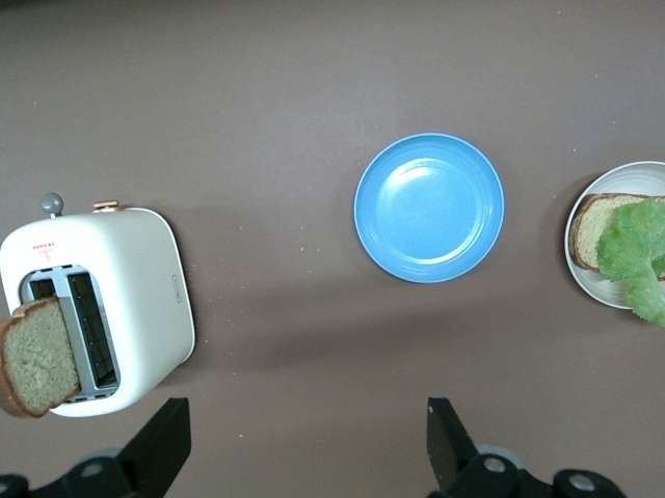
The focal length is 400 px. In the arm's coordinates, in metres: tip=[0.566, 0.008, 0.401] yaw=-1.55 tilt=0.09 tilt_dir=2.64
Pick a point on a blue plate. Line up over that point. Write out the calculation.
Blue plate: pixel (428, 206)
Where the gripper would land: (342, 248)
Offset right in the picture ≈ 0.118 m
Offset up in the picture ≈ 0.057 m
Picture right, in the arm's axes = (cos(yaw), sin(yaw)) = (cos(-1.55), sin(-1.55)) = (0.021, -1.000)
Picture up, in the arm's axes = (-sin(yaw), cos(yaw)) = (1.000, 0.021)
Move = offset right × picture right + offset up × picture up = 0.118 × (0.021, -1.000) + 0.057 × (1.000, 0.021) = (0.059, -0.117) m
Goal = tip + move = (0.566, 0.008) + (0.059, -0.117) = (0.625, -0.109) m
Distance to move = √(0.059² + (-0.117)²) = 0.131 m
Lined up already (within 0.02 m)? 0.131 ≥ 0.02, so no
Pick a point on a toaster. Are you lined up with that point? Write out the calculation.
Toaster: pixel (109, 264)
Where the gripper would land: (342, 248)
Offset right in the picture ≈ -0.237 m
Offset up in the picture ≈ 0.012 m (measured in the arm's xy plane; from this camera angle, the point appears below the landing spot)
Picture right, in the arm's axes = (cos(yaw), sin(yaw)) = (cos(-1.55), sin(-1.55)) = (0.021, -1.000)
Picture up, in the arm's axes = (-sin(yaw), cos(yaw)) = (1.000, 0.021)
Move = offset right × picture right + offset up × picture up = -0.237 × (0.021, -1.000) + 0.012 × (1.000, 0.021) = (0.007, 0.237) m
Goal = tip + move = (0.566, 0.008) + (0.007, 0.237) = (0.573, 0.245) m
Distance to move = √(0.007² + 0.237²) = 0.237 m
Lined up (within 0.02 m)? 0.237 ≥ 0.02, so no
